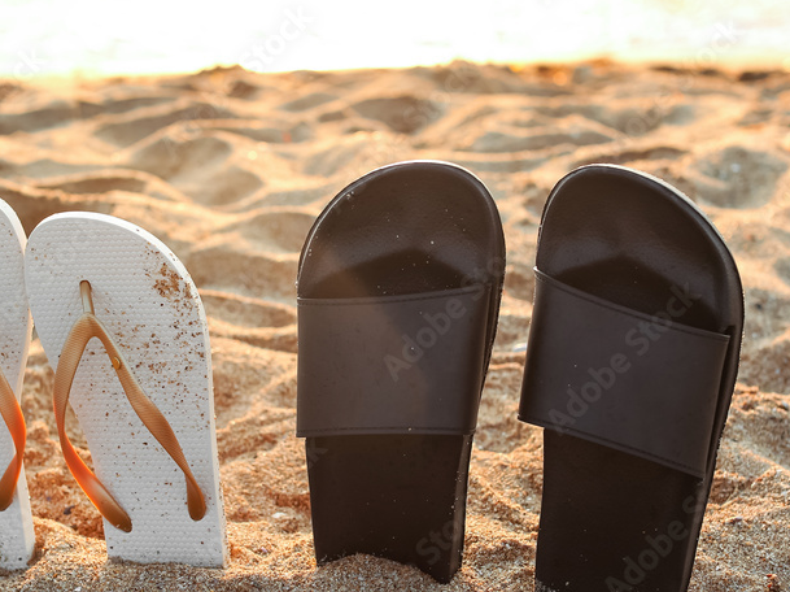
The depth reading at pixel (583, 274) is 0.632m.
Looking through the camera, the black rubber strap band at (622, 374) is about 0.606m away.
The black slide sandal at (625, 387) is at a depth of 0.605m.
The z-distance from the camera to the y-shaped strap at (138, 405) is 0.616m.
